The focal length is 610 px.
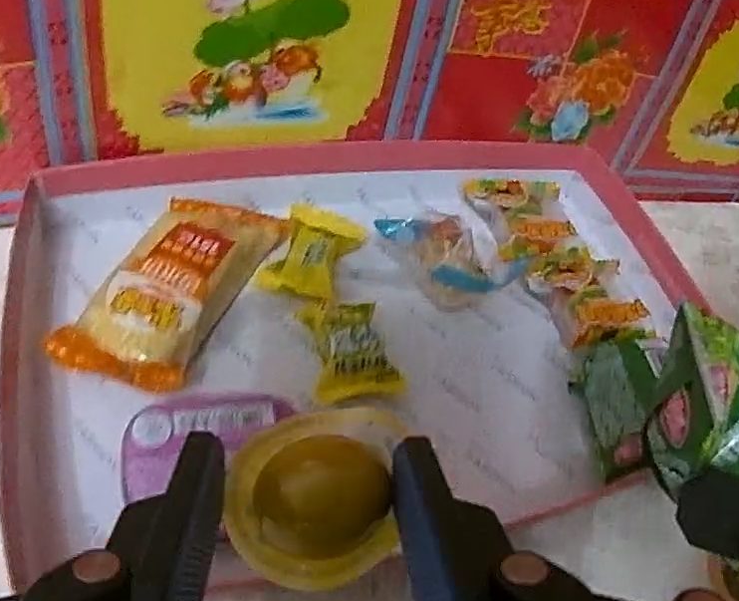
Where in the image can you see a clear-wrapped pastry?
(446, 260)

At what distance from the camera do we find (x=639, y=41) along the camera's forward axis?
26.5 cm

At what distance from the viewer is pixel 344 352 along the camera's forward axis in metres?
0.212

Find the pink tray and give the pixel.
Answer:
(11, 372)

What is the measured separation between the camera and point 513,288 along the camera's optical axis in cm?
27.4

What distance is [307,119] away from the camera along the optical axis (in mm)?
253

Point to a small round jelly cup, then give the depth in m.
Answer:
(319,499), 0.112 m

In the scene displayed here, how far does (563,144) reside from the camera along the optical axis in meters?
0.309

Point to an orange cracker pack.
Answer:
[158,302]

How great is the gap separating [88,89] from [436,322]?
0.169 m

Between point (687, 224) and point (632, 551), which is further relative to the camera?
point (687, 224)

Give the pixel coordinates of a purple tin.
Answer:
(177,441)

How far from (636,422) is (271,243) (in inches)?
6.31

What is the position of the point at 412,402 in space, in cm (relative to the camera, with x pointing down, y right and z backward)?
(3.8, 1.6, -22.5)

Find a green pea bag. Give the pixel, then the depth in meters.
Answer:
(721, 411), 0.123 meters

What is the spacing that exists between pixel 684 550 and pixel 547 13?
0.762 feet

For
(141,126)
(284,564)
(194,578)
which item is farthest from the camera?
(141,126)

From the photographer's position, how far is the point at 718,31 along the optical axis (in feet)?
0.878

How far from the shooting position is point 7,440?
154 millimetres

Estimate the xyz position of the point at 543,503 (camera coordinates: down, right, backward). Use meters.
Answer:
(0.074, 0.065, -0.209)

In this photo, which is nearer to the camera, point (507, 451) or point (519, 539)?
point (519, 539)

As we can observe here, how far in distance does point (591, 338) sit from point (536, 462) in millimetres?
56

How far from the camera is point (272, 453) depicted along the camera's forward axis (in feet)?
0.394
